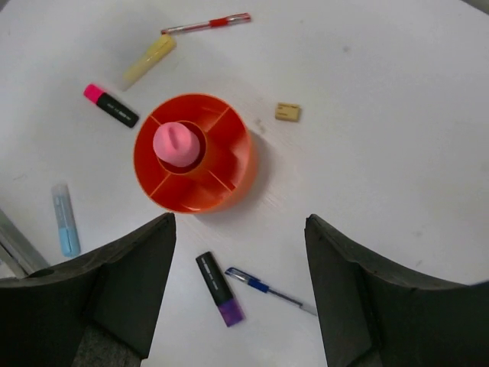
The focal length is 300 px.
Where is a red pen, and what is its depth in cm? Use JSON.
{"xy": [238, 18], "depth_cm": 46.9}
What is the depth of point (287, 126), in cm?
44.0
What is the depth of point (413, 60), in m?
0.418
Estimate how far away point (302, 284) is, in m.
0.410
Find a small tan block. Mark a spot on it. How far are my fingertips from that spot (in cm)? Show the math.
Where the fingertips would meet: at (239, 219), depth ≈ 14.9 cm
Small tan block: at (286, 111), depth ≈ 43.1 cm
Ahead = object depth - fingertip depth = 43.1 - 14.9 = 28.2 cm
Right of the fingertips ≈ 5.6 cm
Down from the fingertips ≈ -12.0 cm
Total distance = sqrt(ahead^2 + right^2 + down^2) = sqrt(28.2^2 + 5.6^2 + (-12.0)^2) = 31.2 cm
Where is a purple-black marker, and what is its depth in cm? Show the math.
Position in the image: (226, 303)
Edges: (202, 255), (236, 322)
Apparent size = sqrt((236 - 202)^2 + (322 - 255)^2) = 75 px
True size ≈ 10.2 cm
Depth = focal length * true size / apparent size = 300 * 10.2 / 75 = 40.8 cm
